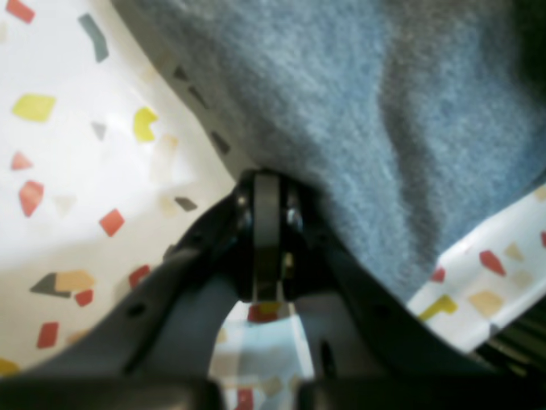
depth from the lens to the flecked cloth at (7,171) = 9.9 centimeters
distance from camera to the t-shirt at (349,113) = 10.9 centimeters
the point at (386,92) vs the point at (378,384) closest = The point at (378,384)
